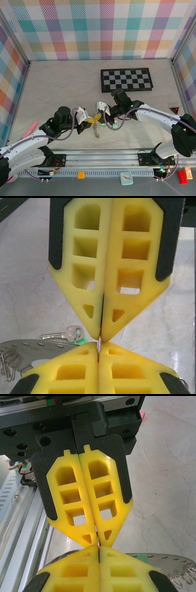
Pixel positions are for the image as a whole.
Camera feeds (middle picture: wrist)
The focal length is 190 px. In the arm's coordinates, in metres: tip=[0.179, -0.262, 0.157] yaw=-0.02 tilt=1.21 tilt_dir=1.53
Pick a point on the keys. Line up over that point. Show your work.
Keys: pixel (61, 335)
Where the gripper would land: (98, 353)
Offset right in the image: about -0.038 m
Offset up in the image: about 0.080 m
Image right, in the arm's axes = (cos(yaw), sin(yaw)) = (cos(-0.02), sin(-0.02)) = (1.000, -0.020)
Image up, in the arm's axes = (-sin(yaw), cos(yaw)) = (0.020, 1.000)
Move = offset right * image right + offset up * image up = -0.038 * (1.000, -0.020) + 0.080 * (0.020, 1.000) = (-0.036, 0.081) m
Goal = tip + move = (0.179, -0.262) + (-0.036, 0.081) = (0.143, -0.181) m
Length of the move = sqrt((-0.036)^2 + 0.081^2) = 0.089 m
Lined up to begin with (within 0.02 m)? 0.089 >= 0.02, so no
